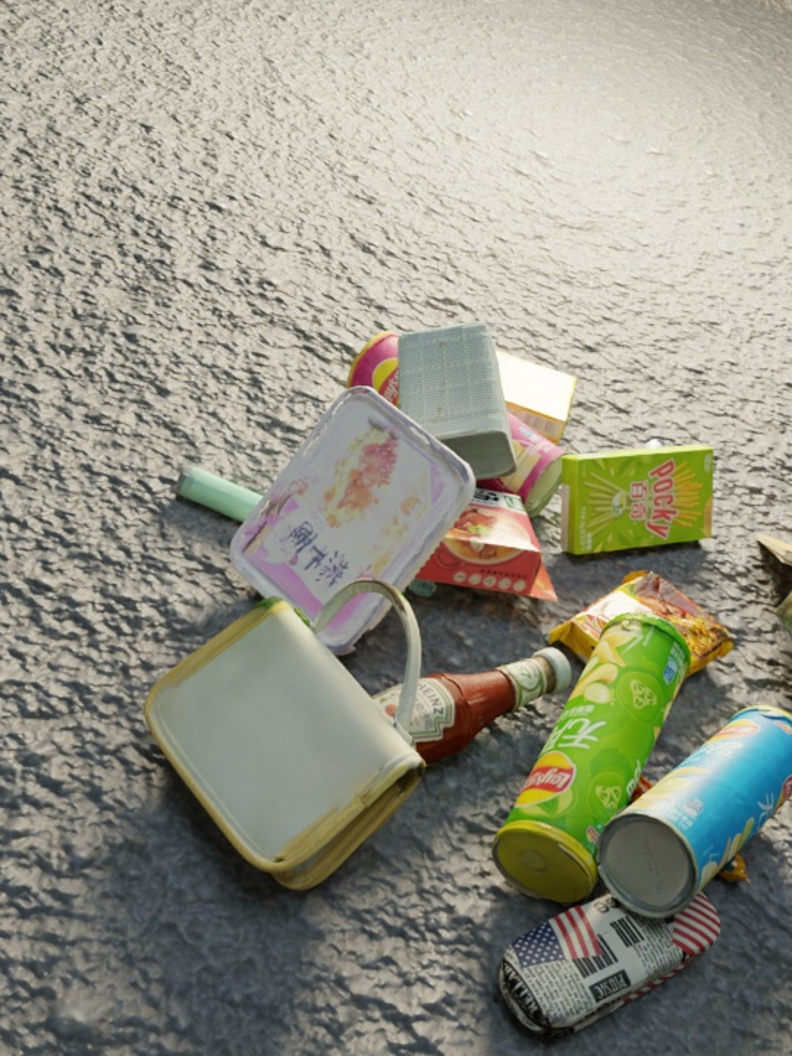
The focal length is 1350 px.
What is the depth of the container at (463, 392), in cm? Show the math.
Edge pixels: (476, 323), (476, 479)
Actual span across the view ~ 13.2 cm
Span in pixels = 479 - 323 = 156 px
Depth = focal length * actual span / span in pixels = 1350 * 13.2 / 156 = 114.2 cm
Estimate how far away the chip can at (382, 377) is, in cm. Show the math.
Edge pixels: (362, 348), (557, 489)
Actual span across the view ~ 21.7 cm
Span in pixels = sqrt((557 - 362)**2 + (489 - 348)**2) = 241 px
Depth = focal length * actual span / span in pixels = 1350 * 21.7 / 241 = 121.6 cm
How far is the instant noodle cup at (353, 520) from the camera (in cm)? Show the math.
Edge pixels: (404, 414), (264, 598)
Actual span across the view ~ 17.4 cm
Span in pixels = sqrt((404 - 264)**2 + (598 - 414)**2) = 231 px
Depth = focal length * actual span / span in pixels = 1350 * 17.4 / 231 = 101.7 cm
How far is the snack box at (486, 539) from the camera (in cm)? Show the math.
Edge pixels: (416, 576), (550, 576)
Actual span across the view ~ 10.9 cm
Span in pixels = 550 - 416 = 134 px
Depth = focal length * actual span / span in pixels = 1350 * 10.9 / 134 = 109.8 cm
